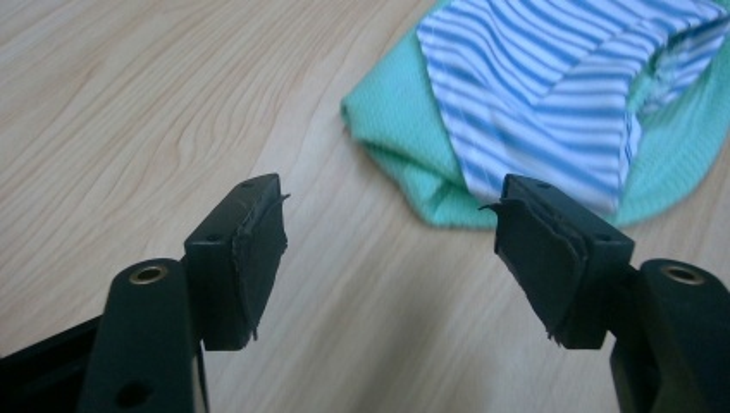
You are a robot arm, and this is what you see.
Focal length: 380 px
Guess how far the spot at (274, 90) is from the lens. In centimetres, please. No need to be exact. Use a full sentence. The camera sees the spot at (274, 90) at a depth of 18 centimeters.
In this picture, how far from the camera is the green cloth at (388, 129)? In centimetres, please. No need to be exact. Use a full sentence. The green cloth at (388, 129) sits 14 centimeters from the camera.
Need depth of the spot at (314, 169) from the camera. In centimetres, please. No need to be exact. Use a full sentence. The z-distance from the camera to the spot at (314, 169) is 16 centimeters.
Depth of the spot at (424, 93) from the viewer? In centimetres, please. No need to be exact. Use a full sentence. The spot at (424, 93) sits 15 centimeters from the camera.
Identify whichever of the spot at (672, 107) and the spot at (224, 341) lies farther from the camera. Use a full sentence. Of the spot at (672, 107) and the spot at (224, 341), the one sitting further away is the spot at (672, 107).
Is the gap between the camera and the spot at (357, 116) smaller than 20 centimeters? yes
